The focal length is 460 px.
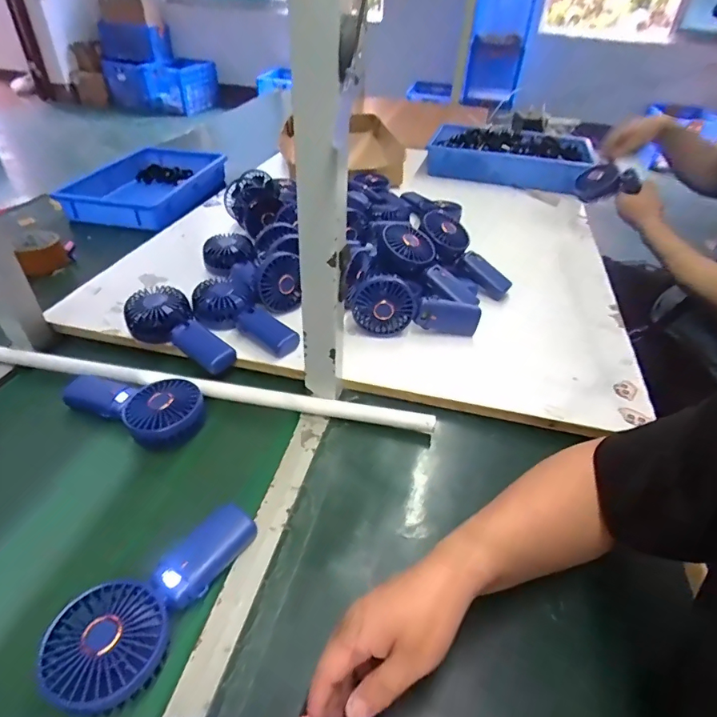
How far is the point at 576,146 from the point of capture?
1.298m

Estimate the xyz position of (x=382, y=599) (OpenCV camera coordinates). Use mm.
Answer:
(18, 177, 338)

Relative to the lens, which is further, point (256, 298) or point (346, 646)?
point (256, 298)

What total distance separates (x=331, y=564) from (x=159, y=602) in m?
0.147

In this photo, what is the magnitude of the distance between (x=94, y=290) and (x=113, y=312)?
0.329 feet

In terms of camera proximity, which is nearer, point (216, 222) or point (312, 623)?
point (312, 623)

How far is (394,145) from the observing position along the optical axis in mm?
1338

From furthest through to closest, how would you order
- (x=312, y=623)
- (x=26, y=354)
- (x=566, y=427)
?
1. (x=26, y=354)
2. (x=566, y=427)
3. (x=312, y=623)

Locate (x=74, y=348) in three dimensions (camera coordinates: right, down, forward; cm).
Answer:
(-40.5, -1.4, 65.6)

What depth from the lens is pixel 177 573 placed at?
394 millimetres

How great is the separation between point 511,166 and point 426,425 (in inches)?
36.12

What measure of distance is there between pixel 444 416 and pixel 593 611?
9.96 inches

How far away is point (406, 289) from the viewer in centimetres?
63.0

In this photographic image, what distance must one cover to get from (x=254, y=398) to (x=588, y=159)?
41.28 inches

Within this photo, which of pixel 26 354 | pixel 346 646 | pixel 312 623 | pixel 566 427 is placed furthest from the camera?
pixel 26 354

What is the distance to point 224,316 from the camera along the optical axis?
65.3 centimetres

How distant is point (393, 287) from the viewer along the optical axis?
632 mm

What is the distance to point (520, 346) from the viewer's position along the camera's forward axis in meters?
0.666

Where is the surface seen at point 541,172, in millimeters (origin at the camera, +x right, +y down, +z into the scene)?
(463, -471, 1168)

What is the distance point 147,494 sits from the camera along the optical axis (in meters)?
0.485

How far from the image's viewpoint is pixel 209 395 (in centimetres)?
57.0

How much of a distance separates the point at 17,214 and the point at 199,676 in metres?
1.045

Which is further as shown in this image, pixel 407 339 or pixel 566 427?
pixel 407 339
